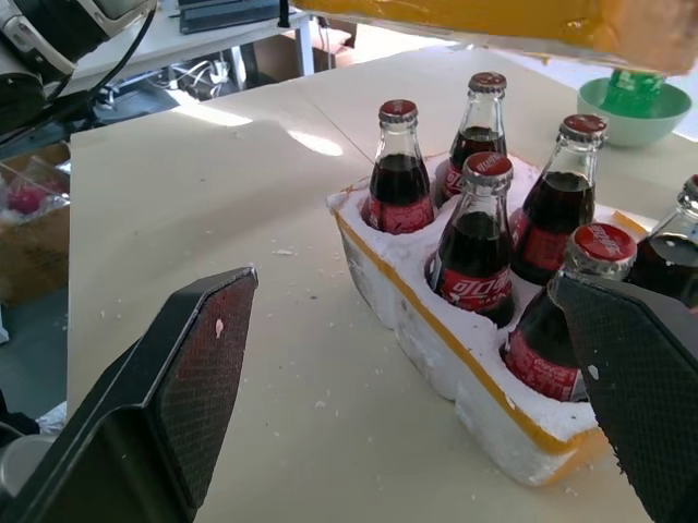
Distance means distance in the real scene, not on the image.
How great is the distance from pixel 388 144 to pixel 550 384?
185 millimetres

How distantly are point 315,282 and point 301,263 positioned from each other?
0.03 meters

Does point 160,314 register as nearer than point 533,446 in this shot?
Yes

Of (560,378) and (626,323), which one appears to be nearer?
(626,323)

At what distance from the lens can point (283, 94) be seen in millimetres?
782

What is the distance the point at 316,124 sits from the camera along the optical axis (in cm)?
68.6

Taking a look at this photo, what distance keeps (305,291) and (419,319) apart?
166 millimetres

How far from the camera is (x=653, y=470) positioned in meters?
0.07

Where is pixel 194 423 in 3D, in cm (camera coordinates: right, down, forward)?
(-2.4, 2.6, 6.7)

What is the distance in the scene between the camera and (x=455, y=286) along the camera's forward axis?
0.904ft

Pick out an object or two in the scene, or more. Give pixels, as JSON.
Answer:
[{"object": "green bowl", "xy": [637, 132]}]

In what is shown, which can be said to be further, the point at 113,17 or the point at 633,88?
the point at 633,88

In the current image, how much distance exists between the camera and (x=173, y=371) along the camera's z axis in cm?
6.1

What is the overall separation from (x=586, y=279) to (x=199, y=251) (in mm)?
455

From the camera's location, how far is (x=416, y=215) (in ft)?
1.08

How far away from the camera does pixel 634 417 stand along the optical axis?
0.07 m

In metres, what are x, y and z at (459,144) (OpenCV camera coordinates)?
(0.093, -0.094, 0.345)

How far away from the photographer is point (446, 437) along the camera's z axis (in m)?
0.32
